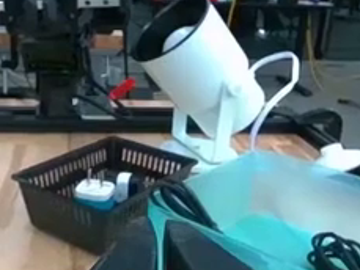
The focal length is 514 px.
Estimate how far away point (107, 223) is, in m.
0.431
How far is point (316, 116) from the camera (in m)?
0.786
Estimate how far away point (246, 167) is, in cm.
50.6
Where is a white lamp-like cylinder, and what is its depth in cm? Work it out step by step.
Pixel: (205, 58)
Endpoints: (150, 23), (261, 121)
Span in the image = √((261 − 150)² + (121 − 23)²) = 148 px
Real span ≈ 18.2 cm
Depth = focal length × real span / span in the image = 514 × 18.2 / 148 = 63.2 cm
